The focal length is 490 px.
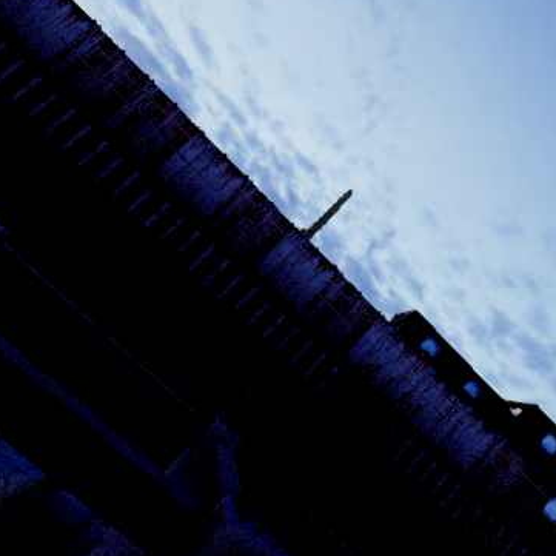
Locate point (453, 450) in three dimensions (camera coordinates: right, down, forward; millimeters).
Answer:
(6064, 5939, 15620)

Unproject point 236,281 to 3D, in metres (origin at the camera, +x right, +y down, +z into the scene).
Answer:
(-0.97, 0.18, 13.09)

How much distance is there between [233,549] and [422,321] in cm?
1959

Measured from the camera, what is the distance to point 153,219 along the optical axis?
13.1 meters

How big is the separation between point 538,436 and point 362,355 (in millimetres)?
9555

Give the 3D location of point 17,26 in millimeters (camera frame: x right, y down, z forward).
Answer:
(-7042, -6758, 15960)

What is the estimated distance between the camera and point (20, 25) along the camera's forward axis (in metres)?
16.0

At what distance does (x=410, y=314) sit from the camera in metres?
21.8

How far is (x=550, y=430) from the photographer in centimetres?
1881

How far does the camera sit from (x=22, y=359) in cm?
340

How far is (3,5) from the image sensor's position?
631 inches

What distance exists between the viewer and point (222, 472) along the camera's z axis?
5.32 meters

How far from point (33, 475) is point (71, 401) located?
626 centimetres

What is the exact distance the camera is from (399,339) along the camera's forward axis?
52.4 ft

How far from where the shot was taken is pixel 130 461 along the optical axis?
318cm

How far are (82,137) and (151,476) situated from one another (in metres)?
11.6
